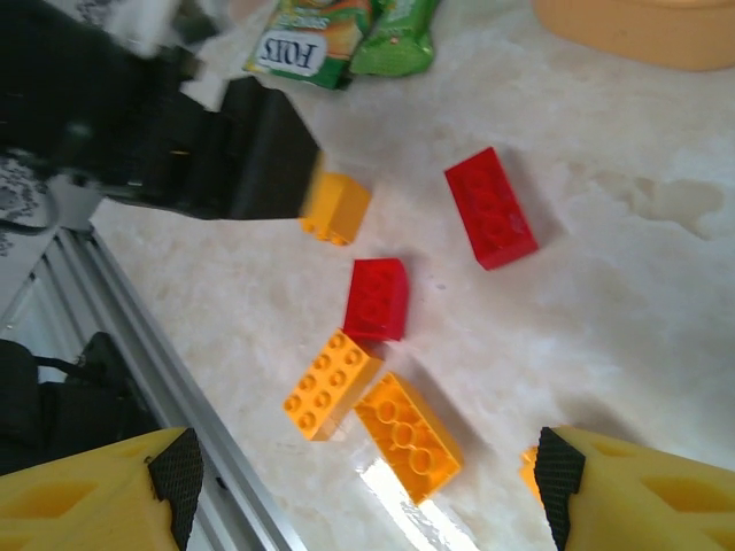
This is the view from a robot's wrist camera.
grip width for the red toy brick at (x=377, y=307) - 3.5cm
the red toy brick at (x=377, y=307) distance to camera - 26.8cm
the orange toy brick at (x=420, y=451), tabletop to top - 2.3cm
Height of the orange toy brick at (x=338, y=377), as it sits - 2.3cm
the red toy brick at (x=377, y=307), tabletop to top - 2.3cm
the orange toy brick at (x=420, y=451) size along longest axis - 6.2cm
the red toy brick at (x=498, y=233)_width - 2.9cm
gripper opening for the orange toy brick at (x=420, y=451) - 3.4cm
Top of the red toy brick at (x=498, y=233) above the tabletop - 2.4cm
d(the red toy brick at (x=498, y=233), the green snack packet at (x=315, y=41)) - 24.6cm
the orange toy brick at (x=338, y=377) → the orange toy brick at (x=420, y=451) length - 6.7cm
